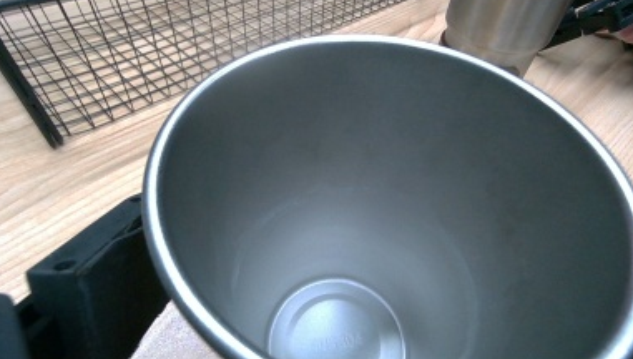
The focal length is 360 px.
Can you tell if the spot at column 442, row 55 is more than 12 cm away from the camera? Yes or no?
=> No.
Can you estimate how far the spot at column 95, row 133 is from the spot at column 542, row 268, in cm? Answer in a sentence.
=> Measured in 3D, the distance from the spot at column 542, row 268 to the spot at column 95, row 133 is 24.2 cm.
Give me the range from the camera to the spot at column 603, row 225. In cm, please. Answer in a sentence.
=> The camera is separated from the spot at column 603, row 225 by 6.0 cm.
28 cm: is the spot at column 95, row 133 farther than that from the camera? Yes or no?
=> No.
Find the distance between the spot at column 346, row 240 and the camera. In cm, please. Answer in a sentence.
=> Along the camera's viewing axis, the spot at column 346, row 240 is 12.3 cm out.
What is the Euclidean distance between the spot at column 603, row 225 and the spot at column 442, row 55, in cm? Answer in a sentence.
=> The spot at column 603, row 225 and the spot at column 442, row 55 sit about 4.4 cm from each other.
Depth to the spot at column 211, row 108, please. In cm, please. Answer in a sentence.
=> Looking through the camera, the spot at column 211, row 108 is about 7.0 cm away.
